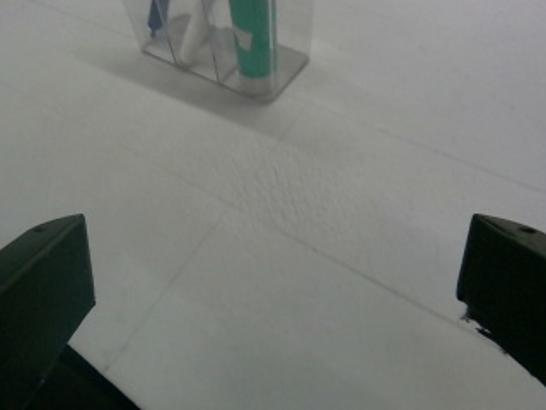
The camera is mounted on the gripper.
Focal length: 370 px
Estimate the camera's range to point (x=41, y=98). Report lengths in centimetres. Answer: Roughly 26.9cm from the viewpoint.
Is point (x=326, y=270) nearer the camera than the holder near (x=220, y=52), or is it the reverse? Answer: I'd say point (x=326, y=270).
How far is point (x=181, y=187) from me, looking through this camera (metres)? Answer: Close to 0.224m.
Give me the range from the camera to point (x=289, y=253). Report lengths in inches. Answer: I'd estimate 7.9in.
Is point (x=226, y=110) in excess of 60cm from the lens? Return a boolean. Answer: False
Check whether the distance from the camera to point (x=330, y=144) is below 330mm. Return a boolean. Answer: True
